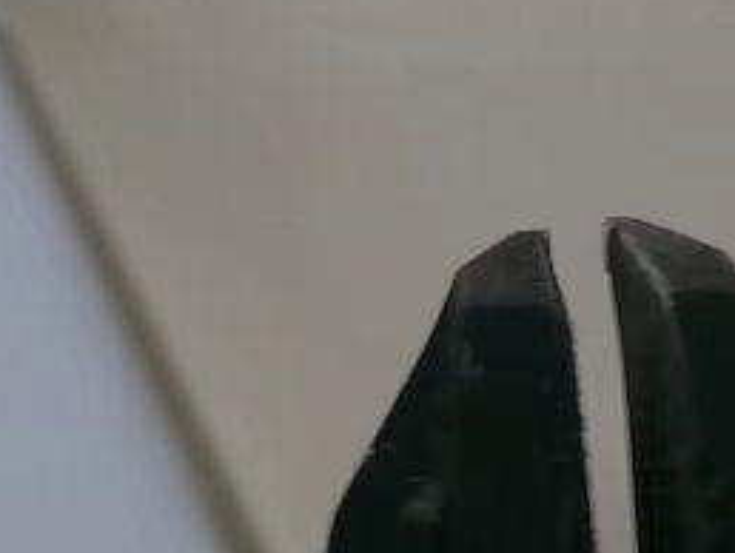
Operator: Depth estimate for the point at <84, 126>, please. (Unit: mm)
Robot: 261 millimeters
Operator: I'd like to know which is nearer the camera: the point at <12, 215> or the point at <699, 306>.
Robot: The point at <699, 306>
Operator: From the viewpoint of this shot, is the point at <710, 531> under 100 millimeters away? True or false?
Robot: True
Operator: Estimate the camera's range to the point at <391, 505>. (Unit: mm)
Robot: 70 millimeters
